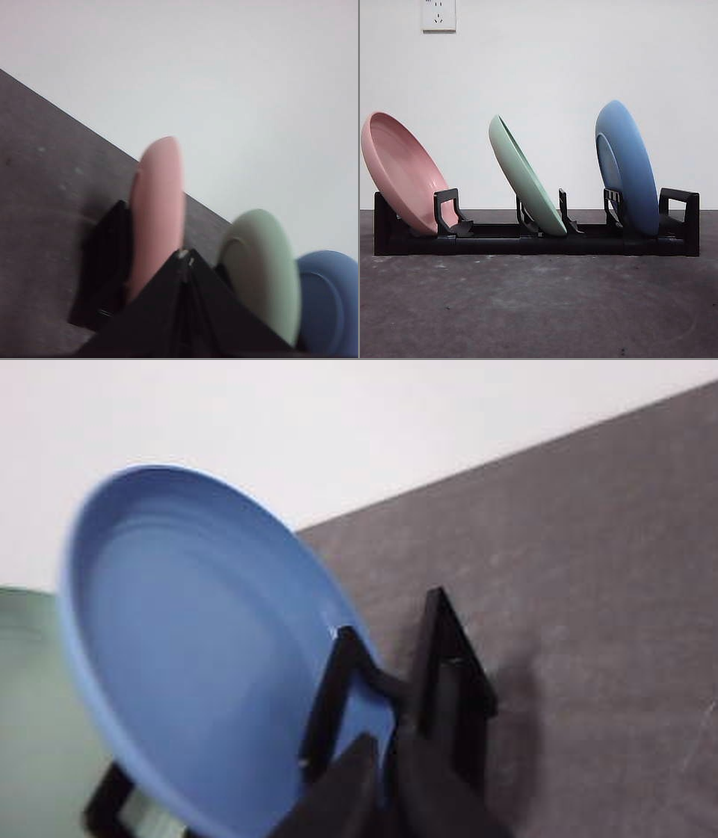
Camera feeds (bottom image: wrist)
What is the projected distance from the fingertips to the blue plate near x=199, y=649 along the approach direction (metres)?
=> about 0.233 m
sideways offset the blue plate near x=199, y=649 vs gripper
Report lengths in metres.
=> left 0.087 m
